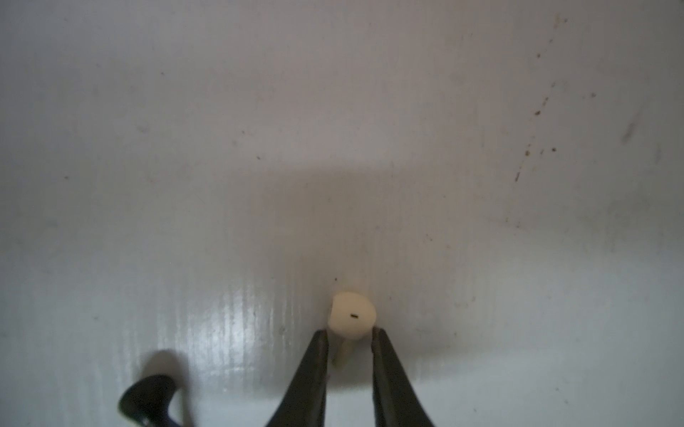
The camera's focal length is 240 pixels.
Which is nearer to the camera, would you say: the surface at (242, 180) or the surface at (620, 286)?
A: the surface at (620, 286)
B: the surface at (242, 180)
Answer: B: the surface at (242, 180)
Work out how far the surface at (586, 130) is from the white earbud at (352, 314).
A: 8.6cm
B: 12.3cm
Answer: B: 12.3cm
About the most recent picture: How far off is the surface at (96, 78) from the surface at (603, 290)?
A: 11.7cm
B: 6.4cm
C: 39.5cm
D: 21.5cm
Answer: D: 21.5cm
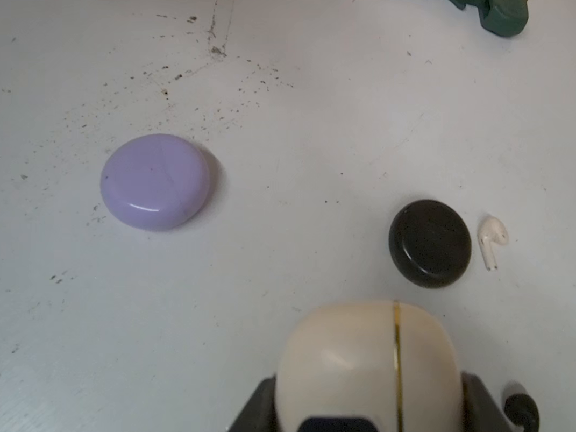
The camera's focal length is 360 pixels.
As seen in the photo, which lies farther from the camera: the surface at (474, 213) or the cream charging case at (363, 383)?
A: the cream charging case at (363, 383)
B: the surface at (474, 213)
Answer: B: the surface at (474, 213)
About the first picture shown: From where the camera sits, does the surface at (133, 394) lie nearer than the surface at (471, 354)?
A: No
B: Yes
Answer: B: Yes
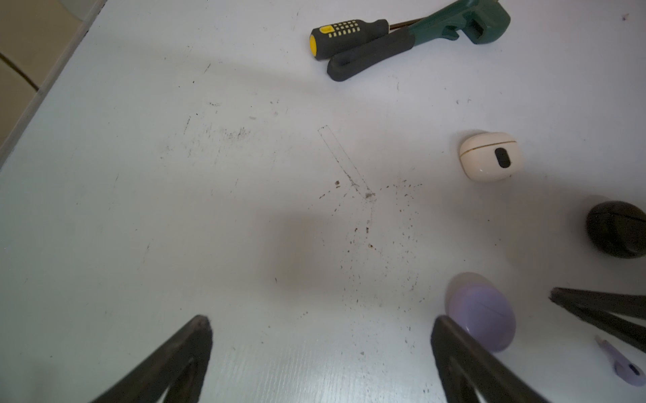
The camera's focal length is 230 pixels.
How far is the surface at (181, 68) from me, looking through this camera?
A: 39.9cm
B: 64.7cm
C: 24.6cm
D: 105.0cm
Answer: C: 24.6cm
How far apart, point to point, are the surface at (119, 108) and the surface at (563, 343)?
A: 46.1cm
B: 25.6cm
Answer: A: 46.1cm
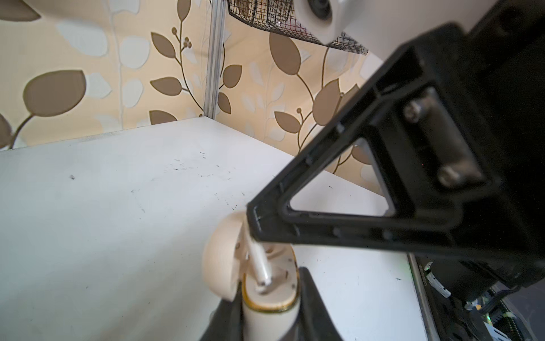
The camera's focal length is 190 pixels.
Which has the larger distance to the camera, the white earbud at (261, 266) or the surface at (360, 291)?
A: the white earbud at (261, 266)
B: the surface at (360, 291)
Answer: B: the surface at (360, 291)
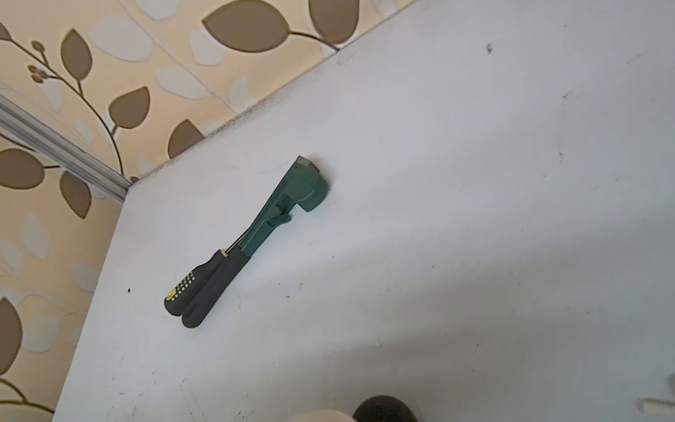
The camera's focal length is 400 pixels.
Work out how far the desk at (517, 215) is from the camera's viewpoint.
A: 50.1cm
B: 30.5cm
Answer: B: 30.5cm
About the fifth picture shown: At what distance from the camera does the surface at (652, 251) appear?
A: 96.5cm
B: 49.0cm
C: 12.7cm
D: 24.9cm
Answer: D: 24.9cm
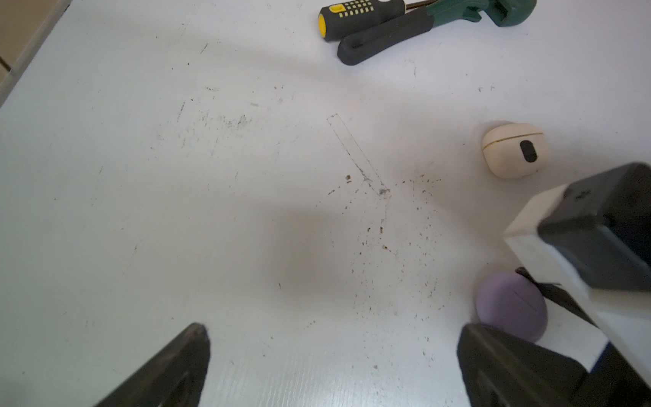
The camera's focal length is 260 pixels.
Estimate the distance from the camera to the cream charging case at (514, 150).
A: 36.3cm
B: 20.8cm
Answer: B: 20.8cm
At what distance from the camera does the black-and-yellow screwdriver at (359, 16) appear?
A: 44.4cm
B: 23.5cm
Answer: B: 23.5cm
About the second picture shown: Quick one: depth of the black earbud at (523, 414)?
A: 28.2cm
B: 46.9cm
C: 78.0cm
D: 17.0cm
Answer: D: 17.0cm
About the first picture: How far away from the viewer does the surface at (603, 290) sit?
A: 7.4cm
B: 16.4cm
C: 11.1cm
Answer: C: 11.1cm
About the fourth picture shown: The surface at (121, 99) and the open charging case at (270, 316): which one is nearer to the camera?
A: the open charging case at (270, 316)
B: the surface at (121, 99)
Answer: A: the open charging case at (270, 316)
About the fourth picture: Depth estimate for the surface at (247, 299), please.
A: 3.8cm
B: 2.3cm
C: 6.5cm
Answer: C: 6.5cm
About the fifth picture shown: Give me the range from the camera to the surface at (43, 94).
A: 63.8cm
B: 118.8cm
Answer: A: 63.8cm
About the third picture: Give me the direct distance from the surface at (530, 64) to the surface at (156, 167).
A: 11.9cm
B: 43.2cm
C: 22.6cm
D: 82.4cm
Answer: B: 43.2cm
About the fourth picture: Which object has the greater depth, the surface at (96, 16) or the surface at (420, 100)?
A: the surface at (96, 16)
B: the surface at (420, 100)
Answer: A: the surface at (96, 16)
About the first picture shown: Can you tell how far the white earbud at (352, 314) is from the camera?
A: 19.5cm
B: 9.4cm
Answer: B: 9.4cm
